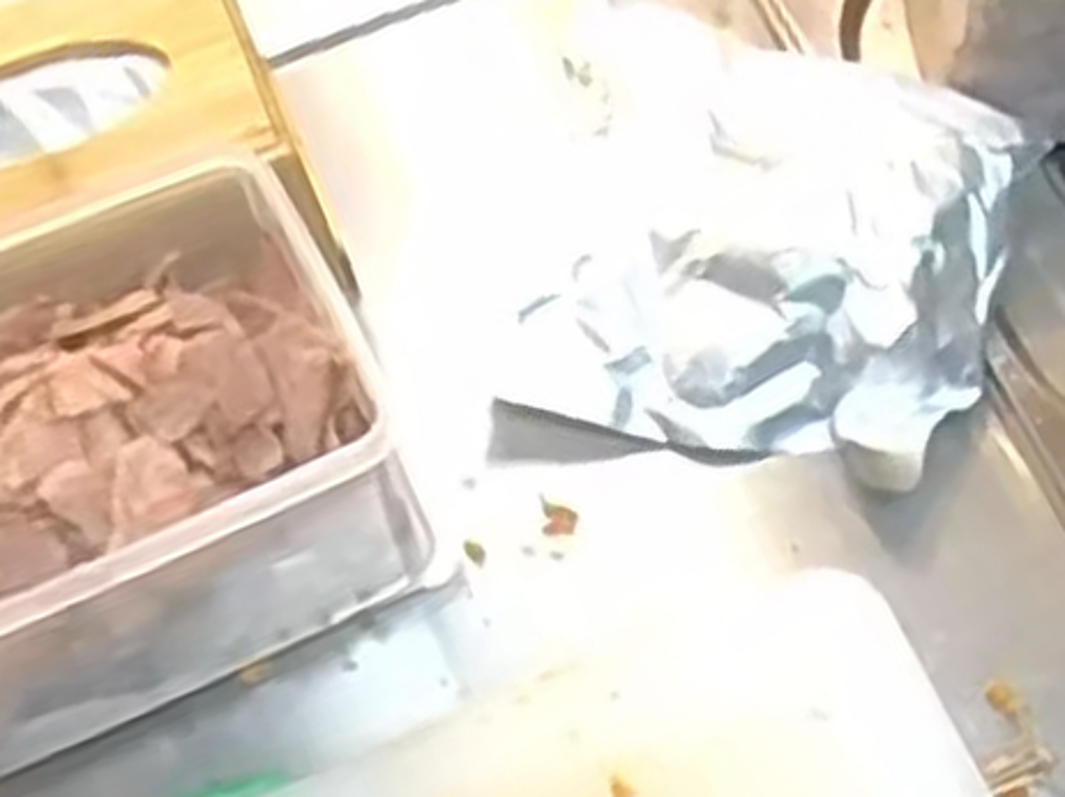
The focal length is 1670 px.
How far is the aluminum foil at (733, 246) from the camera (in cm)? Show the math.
Edge pixels: (517, 205), (985, 336)
Physical size ≈ 18.7 cm
Size in the image = sqrt((985 - 517)^2 + (336 - 205)^2) = 486 px
Distance from the camera = focal length * physical size / size in the image = 1670 * 18.7 / 486 = 64.3 cm
